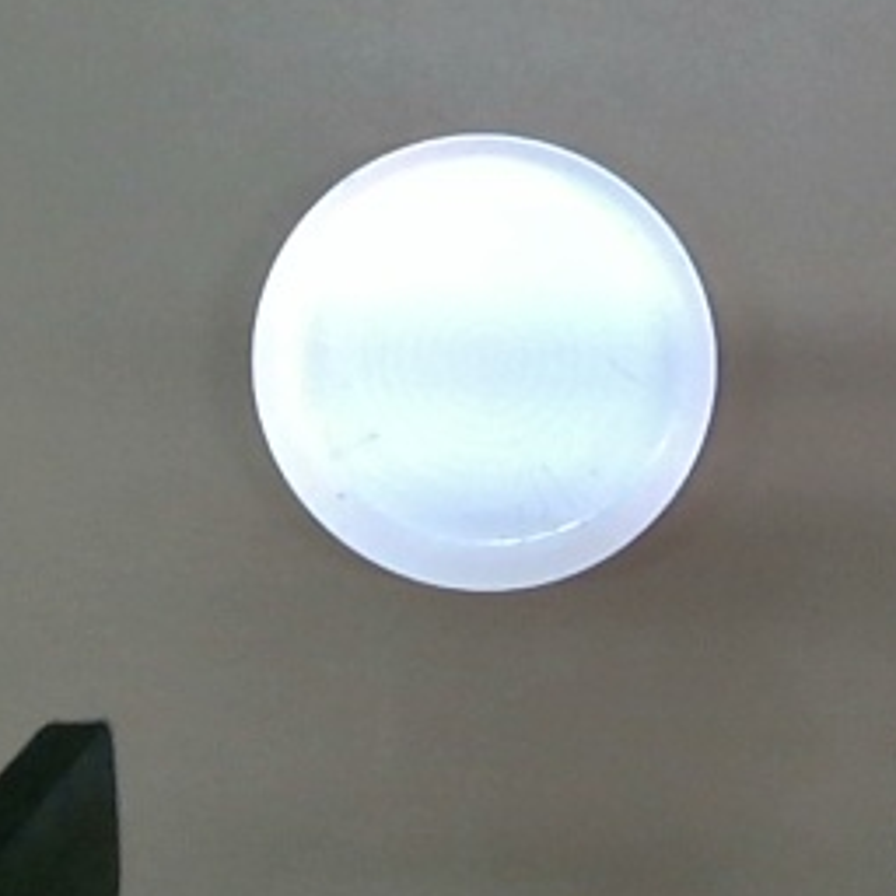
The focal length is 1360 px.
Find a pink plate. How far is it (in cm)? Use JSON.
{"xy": [484, 365], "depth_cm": 55.5}
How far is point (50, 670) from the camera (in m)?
0.574
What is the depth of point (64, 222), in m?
0.551
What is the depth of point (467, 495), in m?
0.561
